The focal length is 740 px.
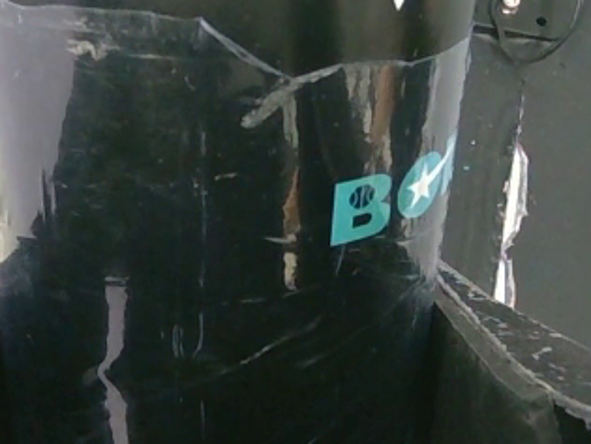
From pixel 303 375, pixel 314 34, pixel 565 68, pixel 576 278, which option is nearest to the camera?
pixel 314 34

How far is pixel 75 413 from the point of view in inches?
3.66

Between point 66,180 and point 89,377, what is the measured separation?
0.026 m

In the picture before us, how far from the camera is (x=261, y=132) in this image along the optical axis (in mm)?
72

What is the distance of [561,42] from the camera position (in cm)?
42.3

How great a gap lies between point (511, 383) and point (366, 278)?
0.76 inches

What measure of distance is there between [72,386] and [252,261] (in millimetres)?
31

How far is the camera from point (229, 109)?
7.0 centimetres

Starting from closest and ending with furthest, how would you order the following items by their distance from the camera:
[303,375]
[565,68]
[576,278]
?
1. [303,375]
2. [576,278]
3. [565,68]

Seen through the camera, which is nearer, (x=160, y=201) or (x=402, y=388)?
(x=160, y=201)

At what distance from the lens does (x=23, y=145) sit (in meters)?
0.078

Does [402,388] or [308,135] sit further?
[402,388]

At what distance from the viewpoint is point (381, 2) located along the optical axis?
70mm

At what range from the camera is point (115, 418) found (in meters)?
0.091

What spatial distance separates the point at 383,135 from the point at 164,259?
0.027 metres

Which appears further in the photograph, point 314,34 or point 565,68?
point 565,68

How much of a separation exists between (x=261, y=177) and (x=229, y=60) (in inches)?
0.50

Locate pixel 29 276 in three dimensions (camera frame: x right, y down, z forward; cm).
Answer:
(-3.2, 0.7, 8.7)

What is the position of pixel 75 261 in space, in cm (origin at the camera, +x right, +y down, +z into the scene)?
(-2.5, 0.4, 8.2)

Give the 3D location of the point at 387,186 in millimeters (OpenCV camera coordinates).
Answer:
(10, -4, 83)

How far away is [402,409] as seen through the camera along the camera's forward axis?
10.9 cm

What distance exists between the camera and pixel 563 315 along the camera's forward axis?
0.382 m
